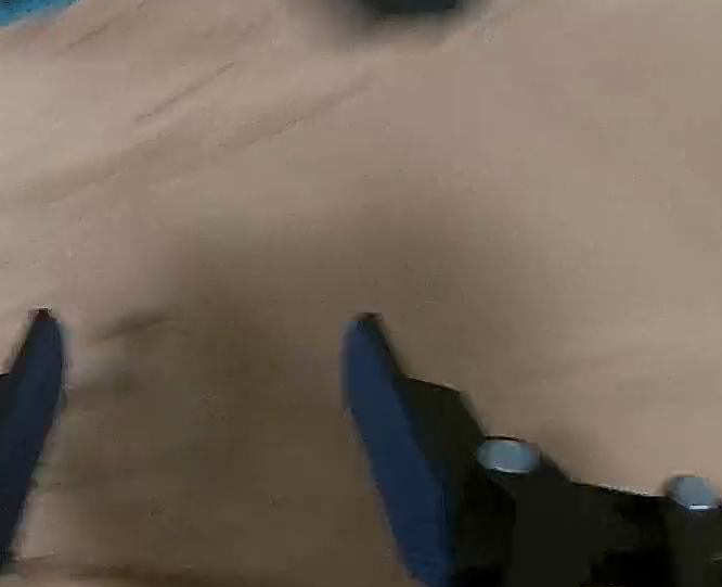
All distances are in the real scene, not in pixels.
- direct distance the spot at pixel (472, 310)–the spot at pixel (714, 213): 3.0 inches
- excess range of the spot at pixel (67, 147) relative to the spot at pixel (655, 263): 2.3 inches
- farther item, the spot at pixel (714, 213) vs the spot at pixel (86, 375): The spot at pixel (86, 375)
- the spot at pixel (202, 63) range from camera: 9.4 inches
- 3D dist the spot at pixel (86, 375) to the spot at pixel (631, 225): 6.7 inches
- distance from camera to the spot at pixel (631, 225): 7.1 inches
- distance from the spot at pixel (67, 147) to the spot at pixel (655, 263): 8.2 inches
